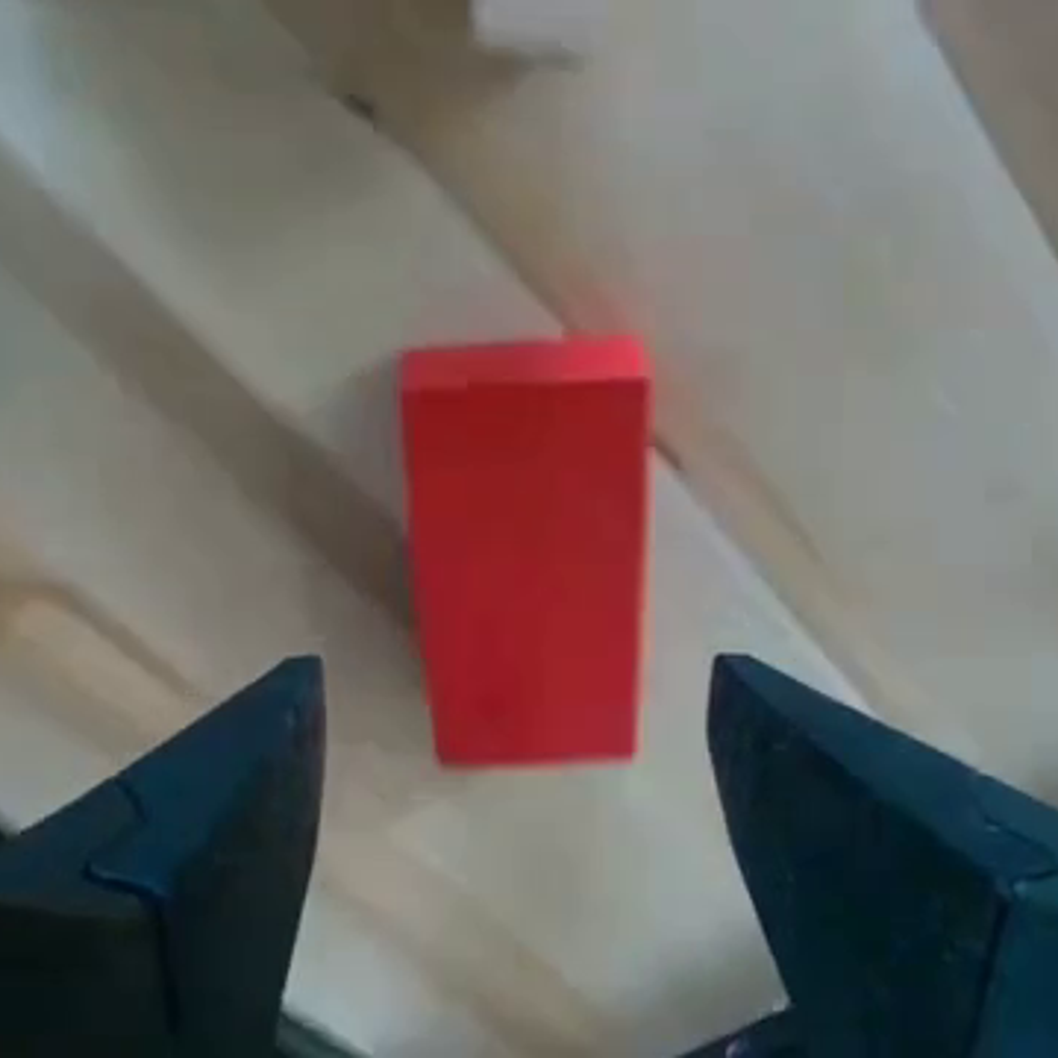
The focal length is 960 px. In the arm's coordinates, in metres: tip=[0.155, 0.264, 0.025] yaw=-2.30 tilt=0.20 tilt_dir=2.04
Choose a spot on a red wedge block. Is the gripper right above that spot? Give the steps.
Red wedge block: at (527, 409)
Spot straight below the gripper: (532, 590)
Gap right in the image ≈ -0.001 m
Gap up in the image ≈ 0.026 m
Image right, in the arm's axes = (cos(yaw), sin(yaw)) = (cos(-2.30), sin(-2.30)) = (-0.666, -0.746)
Image up, in the arm's axes = (-sin(yaw), cos(yaw)) = (0.746, -0.666)
Move = gap right * image right + gap up * image up = -0.001 * (-0.666, -0.746) + 0.026 * (0.746, -0.666) = (0.020, -0.017) m
Target = tip + move = (0.155, 0.264) + (0.020, -0.017) = (0.175, 0.247) m
Length of the move = sqrt(0.020^2 + (-0.017)^2) = 0.026 m
Lined up (within 0.02 m)? 0.026 >= 0.02, so no
